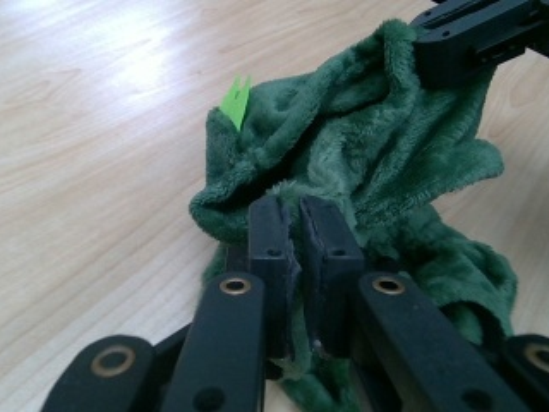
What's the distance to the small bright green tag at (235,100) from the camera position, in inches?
7.0 inches.
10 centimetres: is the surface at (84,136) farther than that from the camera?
Yes.
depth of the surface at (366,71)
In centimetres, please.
15.8 centimetres.
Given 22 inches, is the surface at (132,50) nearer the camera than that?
Yes.
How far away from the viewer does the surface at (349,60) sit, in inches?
6.0 inches.
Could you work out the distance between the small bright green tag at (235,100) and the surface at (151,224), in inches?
3.8 inches.
